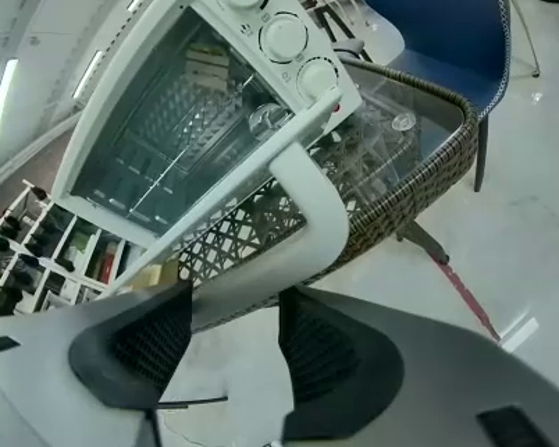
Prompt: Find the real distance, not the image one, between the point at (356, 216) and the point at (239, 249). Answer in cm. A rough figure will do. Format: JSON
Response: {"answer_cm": 19}

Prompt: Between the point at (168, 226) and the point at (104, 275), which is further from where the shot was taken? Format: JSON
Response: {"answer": "point at (104, 275)"}

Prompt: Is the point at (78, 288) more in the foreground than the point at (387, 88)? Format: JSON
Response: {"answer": false}

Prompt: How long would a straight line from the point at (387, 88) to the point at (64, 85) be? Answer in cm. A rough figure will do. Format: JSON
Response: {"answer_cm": 513}

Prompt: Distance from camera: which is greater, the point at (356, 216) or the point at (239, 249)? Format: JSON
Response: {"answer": "point at (239, 249)"}

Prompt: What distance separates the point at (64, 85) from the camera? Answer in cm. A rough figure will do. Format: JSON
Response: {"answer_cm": 211}

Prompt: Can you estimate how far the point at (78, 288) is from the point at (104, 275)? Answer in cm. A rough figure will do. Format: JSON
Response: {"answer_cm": 56}

